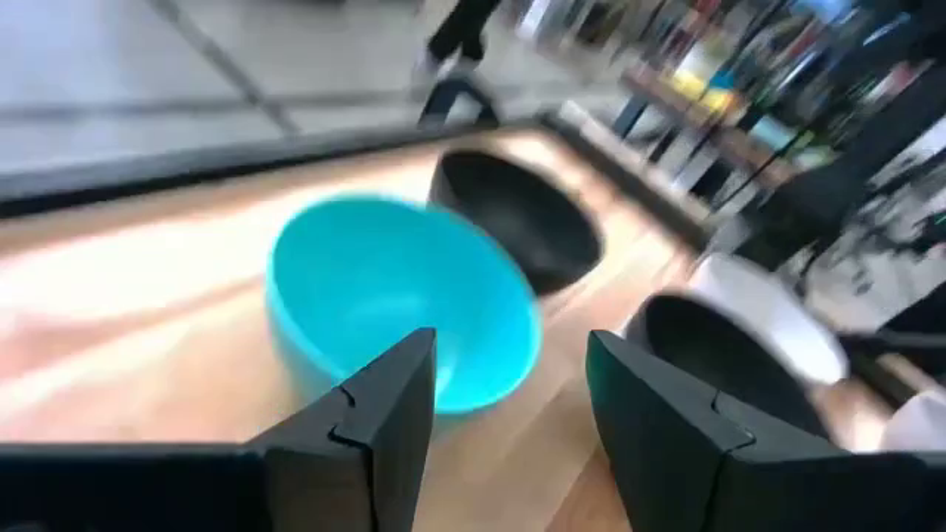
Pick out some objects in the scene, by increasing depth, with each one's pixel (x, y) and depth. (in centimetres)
turquoise bowl: [348, 278], 30.3 cm
black bowl: [686, 333], 37.1 cm
black bowl: [550, 240], 43.6 cm

